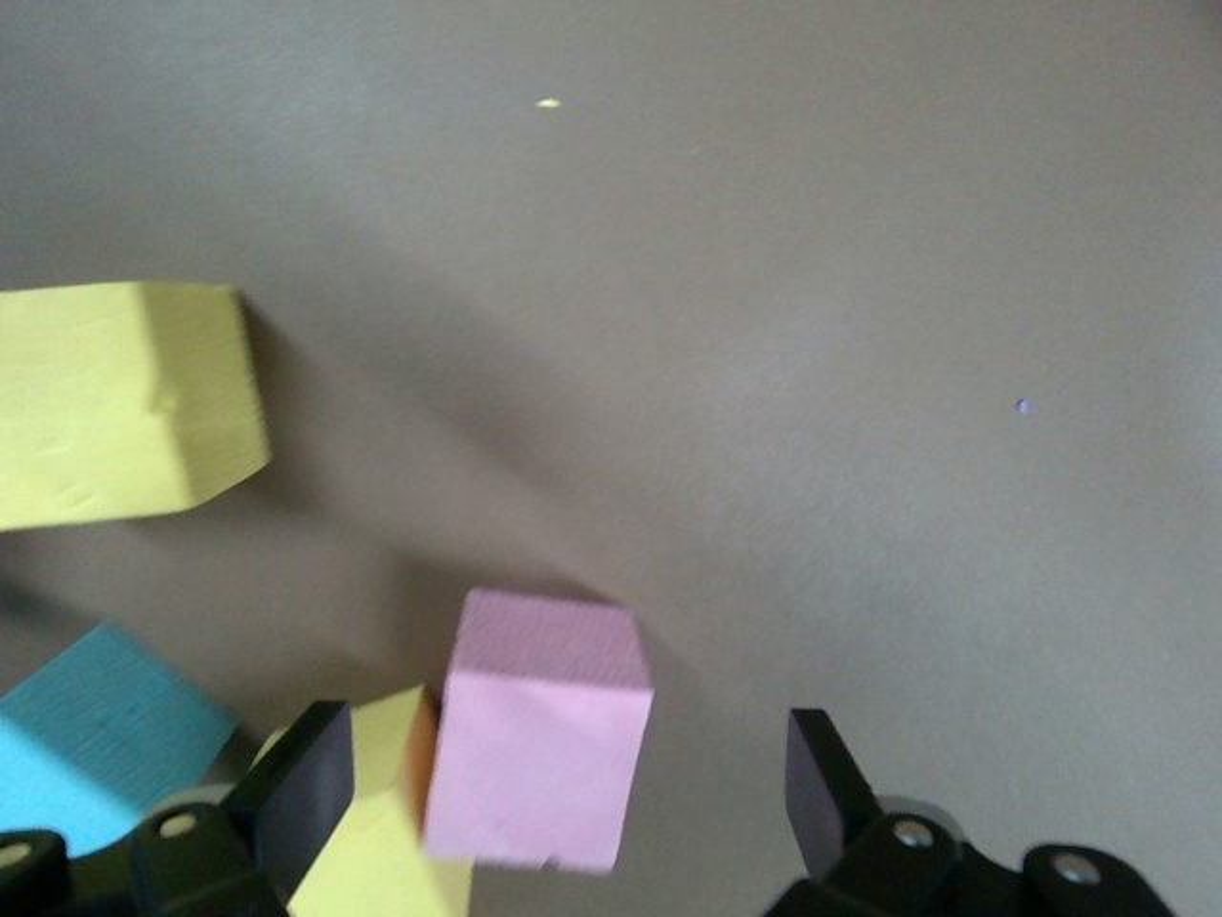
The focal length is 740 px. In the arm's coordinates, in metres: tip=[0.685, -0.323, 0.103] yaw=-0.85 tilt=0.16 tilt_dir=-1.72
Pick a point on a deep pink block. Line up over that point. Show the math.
Deep pink block: at (548, 692)
Where the gripper would land: (557, 578)
Error right in the picture ~ -0.005 m
Error up in the picture ~ -0.013 m
Picture right, in the arm's axes = (cos(yaw), sin(yaw)) = (cos(-0.85), sin(-0.85)) = (0.660, -0.751)
Picture up, in the arm's axes = (-sin(yaw), cos(yaw)) = (0.751, 0.660)
Move = error right * picture right + error up * picture up = -0.005 * (0.660, -0.751) + (-0.013) * (0.751, 0.660) = (-0.013, -0.005) m
Goal = tip + move = (0.685, -0.323) + (-0.013, -0.005) = (0.672, -0.328) m
Distance to move = sqrt((-0.013)**2 + (-0.005)**2) = 0.014 m
Lined up already (within 0.02 m)? 0.014 < 0.02, so yes
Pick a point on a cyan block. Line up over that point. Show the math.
Cyan block: at (107, 730)
Where the gripper would land: (557, 578)
Error right in the picture ~ -0.140 m
Error up in the picture ~ -0.027 m
Picture right, in the arm's axes = (cos(yaw), sin(yaw)) = (cos(-0.85), sin(-0.85)) = (0.660, -0.751)
Picture up, in the arm's axes = (-sin(yaw), cos(yaw)) = (0.751, 0.660)
Move = error right * picture right + error up * picture up = -0.140 * (0.660, -0.751) + (-0.027) * (0.751, 0.660) = (-0.113, 0.087) m
Goal = tip + move = (0.685, -0.323) + (-0.113, 0.087) = (0.572, -0.236) m
Distance to move = sqrt((-0.113)**2 + 0.087**2) = 0.143 m
Lined up already (within 0.02 m)? 0.143 >= 0.02, so no
